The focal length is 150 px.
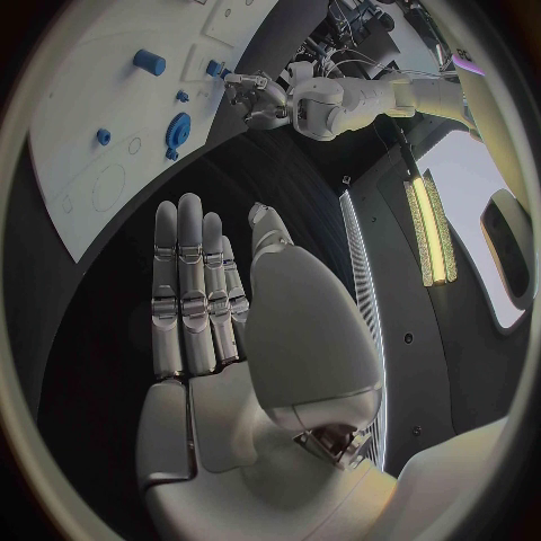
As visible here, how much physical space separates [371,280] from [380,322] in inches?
17.31

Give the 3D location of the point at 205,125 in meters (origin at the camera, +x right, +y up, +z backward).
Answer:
(-0.154, 0.295, -0.302)

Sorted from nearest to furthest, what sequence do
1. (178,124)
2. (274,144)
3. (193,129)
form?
(178,124)
(193,129)
(274,144)

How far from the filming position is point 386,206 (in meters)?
1.62

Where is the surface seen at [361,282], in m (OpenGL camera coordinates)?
(1.092, -0.110, -1.547)

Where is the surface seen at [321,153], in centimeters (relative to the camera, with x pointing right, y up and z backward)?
(99.8, 167.7, -232.4)

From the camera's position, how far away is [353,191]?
246.8cm

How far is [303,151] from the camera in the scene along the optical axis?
2.36m

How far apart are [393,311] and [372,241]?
84.4 cm

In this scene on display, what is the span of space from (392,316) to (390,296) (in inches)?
6.56

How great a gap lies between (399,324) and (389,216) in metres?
1.14

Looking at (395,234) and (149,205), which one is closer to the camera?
(149,205)

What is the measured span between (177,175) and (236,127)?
33.9 centimetres

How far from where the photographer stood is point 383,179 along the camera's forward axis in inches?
71.66

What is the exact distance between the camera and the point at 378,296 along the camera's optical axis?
1.29 meters

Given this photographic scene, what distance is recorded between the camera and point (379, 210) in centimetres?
171.7

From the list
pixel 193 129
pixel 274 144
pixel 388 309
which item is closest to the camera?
pixel 193 129

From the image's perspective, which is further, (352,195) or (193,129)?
(352,195)

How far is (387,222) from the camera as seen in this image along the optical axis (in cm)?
152.6

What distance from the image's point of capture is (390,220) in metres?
1.48

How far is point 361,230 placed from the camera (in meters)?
1.91

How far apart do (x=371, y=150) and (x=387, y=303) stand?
238.6 cm

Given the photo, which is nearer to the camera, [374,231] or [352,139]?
[374,231]
